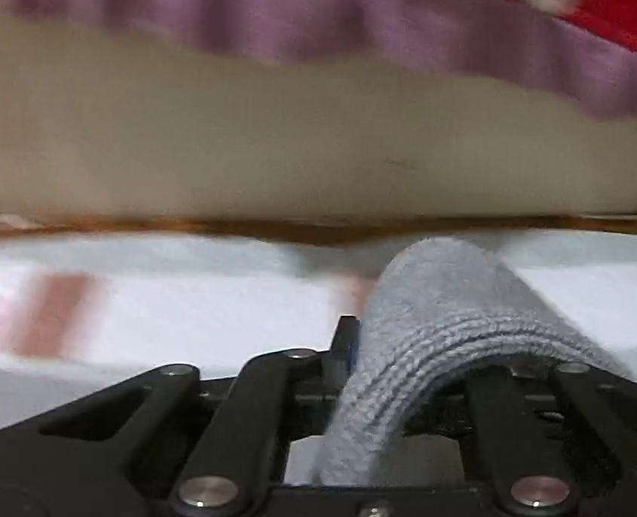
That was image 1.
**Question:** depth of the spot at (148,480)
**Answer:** I'd estimate 68 mm.

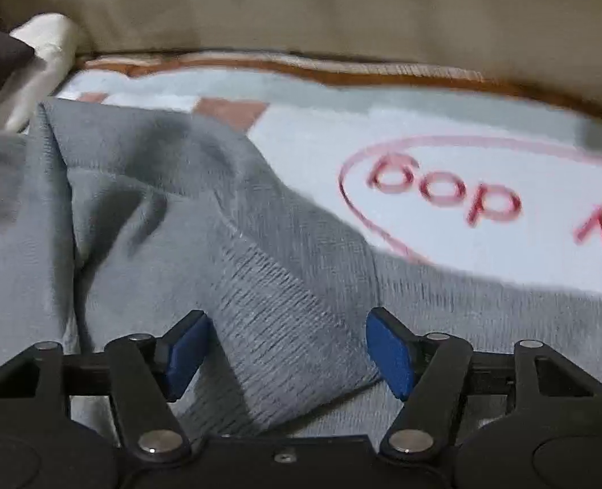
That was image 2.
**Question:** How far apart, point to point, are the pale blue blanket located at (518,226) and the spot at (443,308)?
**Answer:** Just about 64 mm.

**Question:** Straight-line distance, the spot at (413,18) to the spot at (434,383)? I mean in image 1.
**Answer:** Around 197 mm.

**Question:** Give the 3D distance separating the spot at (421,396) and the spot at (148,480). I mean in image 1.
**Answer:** Roughly 48 mm in a straight line.

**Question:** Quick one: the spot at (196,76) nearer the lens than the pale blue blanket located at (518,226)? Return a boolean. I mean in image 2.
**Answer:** False

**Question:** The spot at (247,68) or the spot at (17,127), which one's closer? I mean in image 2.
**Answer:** The spot at (247,68) is nearer the lens.

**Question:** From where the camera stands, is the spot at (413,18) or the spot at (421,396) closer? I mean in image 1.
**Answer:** Should be the spot at (421,396).

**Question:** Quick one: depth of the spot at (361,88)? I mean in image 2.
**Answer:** Its depth is about 267 mm.

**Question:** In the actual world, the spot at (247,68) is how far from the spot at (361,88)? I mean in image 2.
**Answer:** About 109 mm.

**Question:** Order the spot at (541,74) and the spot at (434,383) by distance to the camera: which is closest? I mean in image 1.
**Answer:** The spot at (434,383) is closer to the camera.

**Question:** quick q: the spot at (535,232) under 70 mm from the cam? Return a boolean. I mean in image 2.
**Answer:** False

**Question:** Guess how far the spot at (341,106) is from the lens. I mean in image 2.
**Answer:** Maybe 261 mm.

